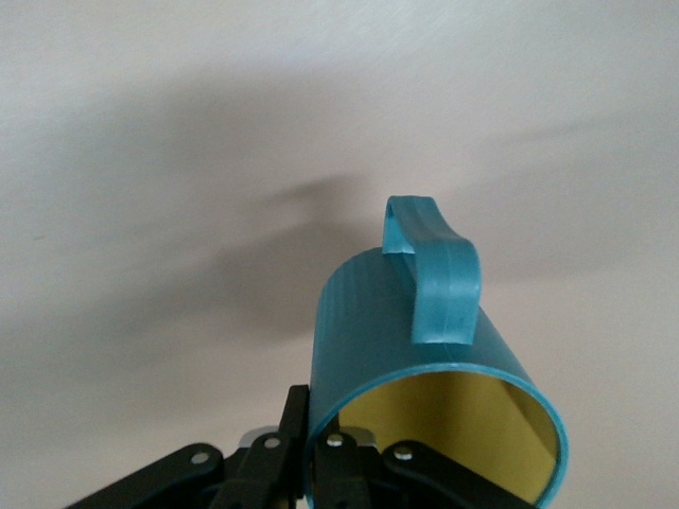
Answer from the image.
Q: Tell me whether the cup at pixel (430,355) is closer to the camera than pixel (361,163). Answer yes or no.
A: Yes
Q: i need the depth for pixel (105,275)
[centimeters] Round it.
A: Around 28 centimeters
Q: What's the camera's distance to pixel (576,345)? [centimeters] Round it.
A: Around 33 centimeters
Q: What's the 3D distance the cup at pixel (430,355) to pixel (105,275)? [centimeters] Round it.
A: Around 25 centimeters
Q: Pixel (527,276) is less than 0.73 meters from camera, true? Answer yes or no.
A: Yes
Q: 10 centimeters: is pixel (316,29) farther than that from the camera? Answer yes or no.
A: Yes
